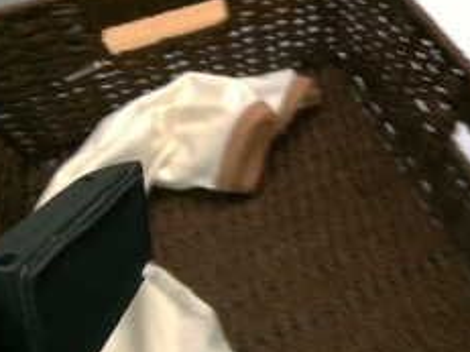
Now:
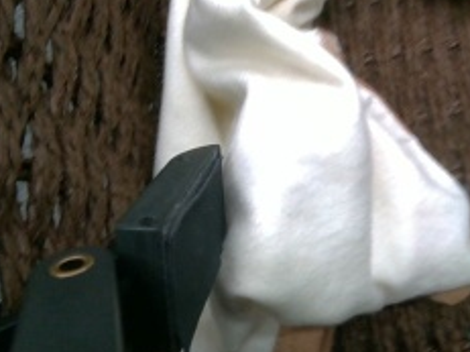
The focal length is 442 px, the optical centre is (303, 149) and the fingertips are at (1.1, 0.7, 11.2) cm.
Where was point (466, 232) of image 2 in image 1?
[212, 337]
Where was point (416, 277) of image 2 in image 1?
out of view
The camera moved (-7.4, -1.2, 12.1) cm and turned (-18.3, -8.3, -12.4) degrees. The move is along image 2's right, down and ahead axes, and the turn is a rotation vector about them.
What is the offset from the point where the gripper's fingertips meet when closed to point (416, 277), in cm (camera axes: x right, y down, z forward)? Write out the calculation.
In image 1: out of view, so can't triangulate
Depth ≈ 11.8 cm
Right of the camera = (x − centre x) × depth / focal length = (416 − 303) × 11.8 / 442 = 3.0 cm
Down from the camera = (y − centre y) × depth / focal length = (277 − 149) × 11.8 / 442 = 3.4 cm
Offset = (right, down, depth) − fingertips = (3.0, 3.4, 11.8) − (1.1, 0.7, 11.2) = (1.9, 2.7, 0.6) cm
Would the fingertips close on that exact spot? no
